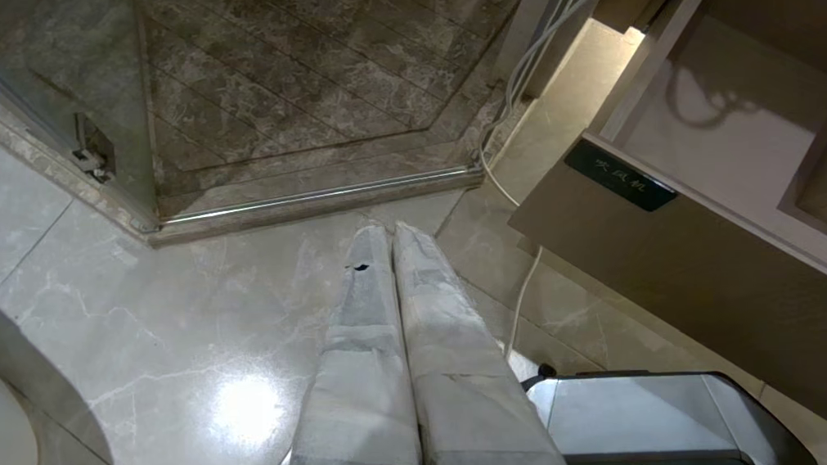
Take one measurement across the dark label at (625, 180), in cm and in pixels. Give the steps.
True size: about 9.9 cm
Opposite edges: (571, 149), (664, 203)
Apparent size = sqrt((664 - 571)^2 + (203 - 149)^2) = 108 px
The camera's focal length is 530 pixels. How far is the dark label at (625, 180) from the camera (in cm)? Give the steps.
Depth = focal length * true size / apparent size = 530 * 9.9 / 108 = 48.6 cm
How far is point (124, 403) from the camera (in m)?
0.882
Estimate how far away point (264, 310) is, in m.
0.918
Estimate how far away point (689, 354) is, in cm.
88.3
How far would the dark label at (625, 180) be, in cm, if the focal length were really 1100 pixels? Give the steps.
Depth = focal length * true size / apparent size = 1100 * 9.9 / 108 = 100.8 cm
